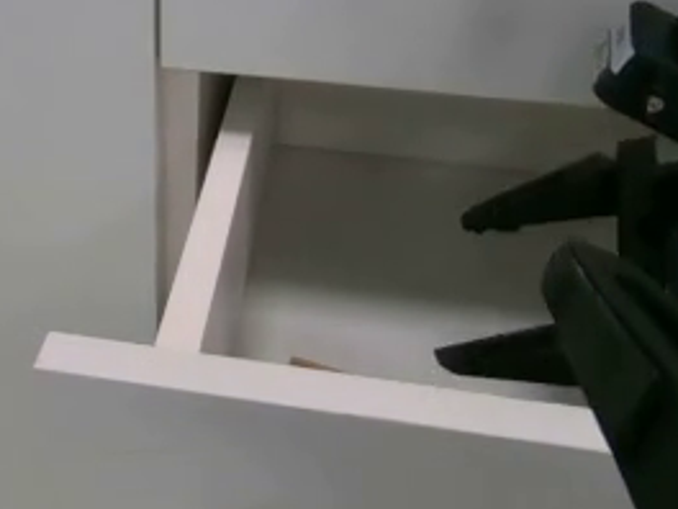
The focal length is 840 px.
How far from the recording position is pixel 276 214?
2.003 feet

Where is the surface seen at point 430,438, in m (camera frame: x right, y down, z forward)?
(0.026, 0.056, 0.262)

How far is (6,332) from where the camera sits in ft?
1.687

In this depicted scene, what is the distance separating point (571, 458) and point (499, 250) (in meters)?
0.362

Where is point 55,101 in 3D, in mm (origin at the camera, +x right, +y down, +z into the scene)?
(-148, -80, 425)

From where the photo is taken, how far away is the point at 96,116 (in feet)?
1.412

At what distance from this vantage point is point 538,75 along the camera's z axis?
42.0cm

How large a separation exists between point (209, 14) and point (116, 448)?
221mm

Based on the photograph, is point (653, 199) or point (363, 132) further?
point (363, 132)

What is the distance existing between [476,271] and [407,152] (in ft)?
0.428

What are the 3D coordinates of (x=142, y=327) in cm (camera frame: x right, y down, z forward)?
(-12.3, 4.6, 51.0)

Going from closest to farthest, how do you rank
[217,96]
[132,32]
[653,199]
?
[653,199]
[132,32]
[217,96]

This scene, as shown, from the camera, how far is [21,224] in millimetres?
468

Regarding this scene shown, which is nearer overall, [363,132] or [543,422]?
[543,422]

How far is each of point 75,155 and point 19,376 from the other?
0.183 m

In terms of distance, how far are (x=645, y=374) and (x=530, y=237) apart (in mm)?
529

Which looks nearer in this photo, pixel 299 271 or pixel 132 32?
pixel 132 32

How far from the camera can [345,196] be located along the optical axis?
63.7 cm

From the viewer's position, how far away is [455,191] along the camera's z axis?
66.1cm

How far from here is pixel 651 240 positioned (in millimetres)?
349

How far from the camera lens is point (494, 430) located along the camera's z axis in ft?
0.860

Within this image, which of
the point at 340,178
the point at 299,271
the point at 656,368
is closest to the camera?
the point at 656,368

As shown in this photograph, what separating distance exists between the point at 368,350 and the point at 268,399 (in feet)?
0.890
